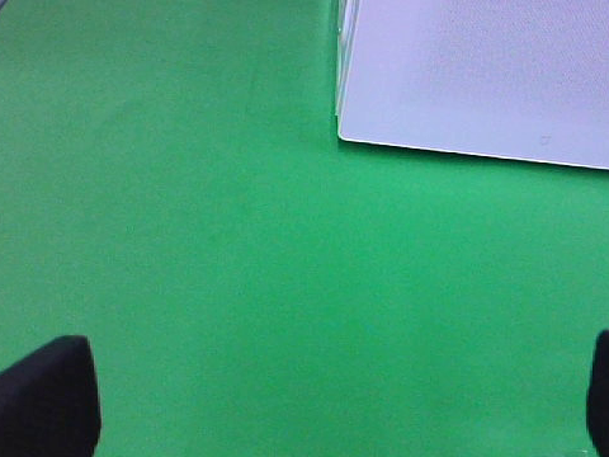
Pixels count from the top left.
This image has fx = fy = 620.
Up or down, in the image from the gripper's camera, to point the fingers at the microwave @ <552, 53>?
Up.
Approach-axis distance from fingertips to the microwave @ <552, 53>, please. A rough figure will do.
Around 0.23m.
Left of the end effector or right of it, where's the microwave @ <552, 53>?
Right.
